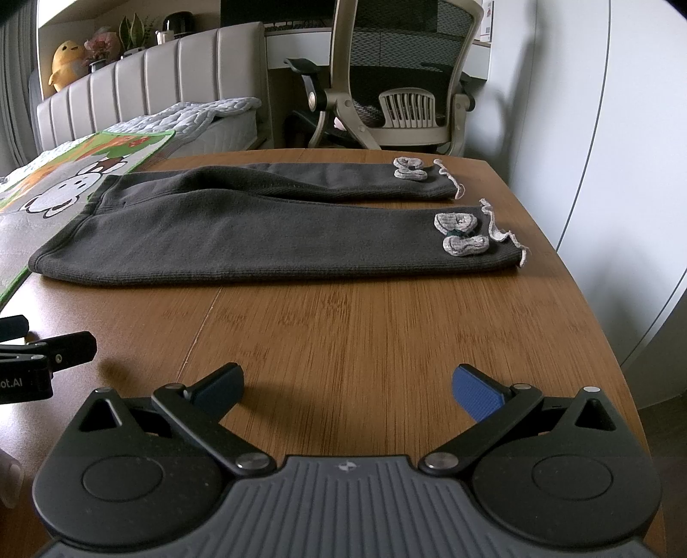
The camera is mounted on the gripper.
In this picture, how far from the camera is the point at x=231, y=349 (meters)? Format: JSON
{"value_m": 0.168}
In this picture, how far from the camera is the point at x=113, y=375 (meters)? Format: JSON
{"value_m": 0.148}
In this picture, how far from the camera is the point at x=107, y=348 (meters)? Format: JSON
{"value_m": 0.162}
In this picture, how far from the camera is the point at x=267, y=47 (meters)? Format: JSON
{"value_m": 0.999}
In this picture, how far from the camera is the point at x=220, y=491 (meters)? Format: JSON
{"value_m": 0.046}
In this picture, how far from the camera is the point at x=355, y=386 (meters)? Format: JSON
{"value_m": 0.152}
